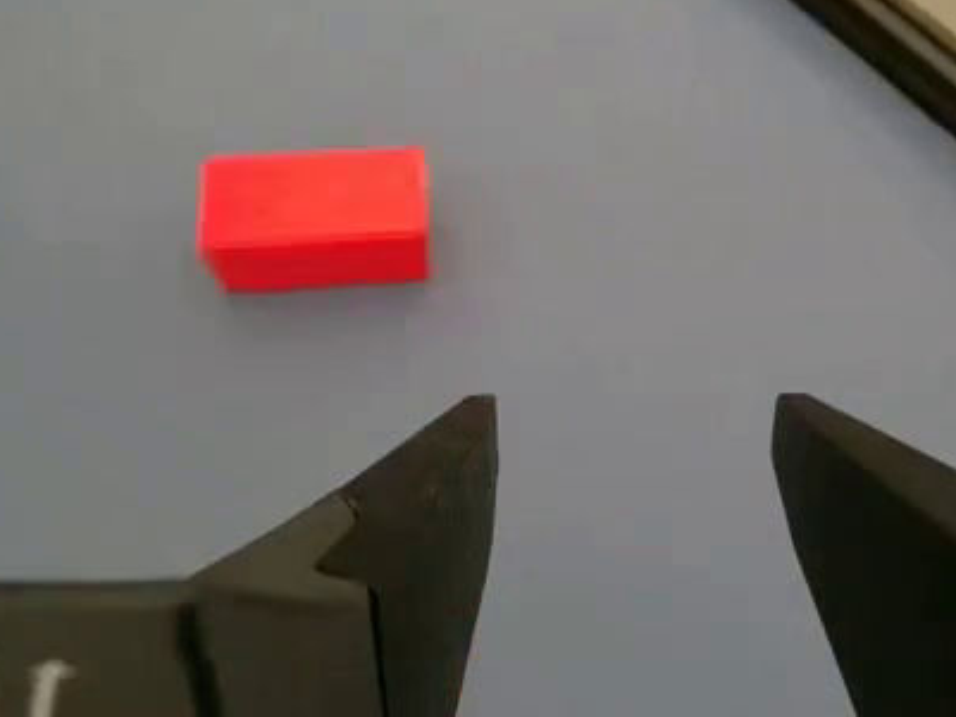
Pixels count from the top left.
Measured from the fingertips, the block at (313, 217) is 0.132 m away.
